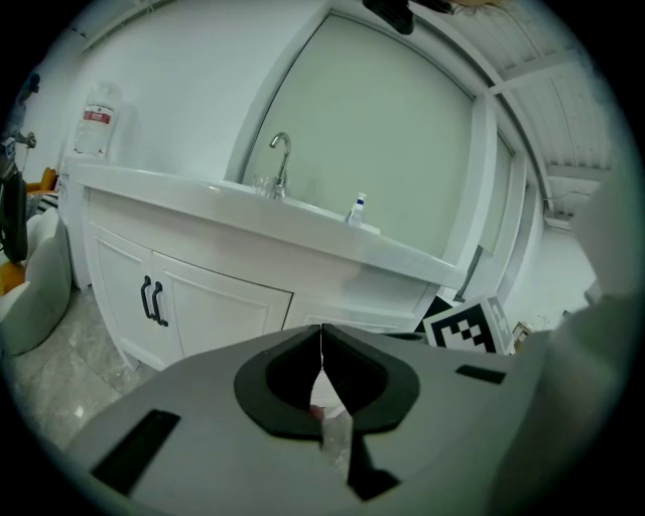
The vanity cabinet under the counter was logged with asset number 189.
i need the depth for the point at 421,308 31.7 cm
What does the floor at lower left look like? Grey, marble-look flooring
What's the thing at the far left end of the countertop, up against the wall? It's a large clear bottle with a red and white label.
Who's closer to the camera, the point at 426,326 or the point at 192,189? the point at 426,326
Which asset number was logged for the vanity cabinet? 189
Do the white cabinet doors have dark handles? Yes, they do.
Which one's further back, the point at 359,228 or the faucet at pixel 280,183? the faucet at pixel 280,183
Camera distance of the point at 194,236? 20.4 cm
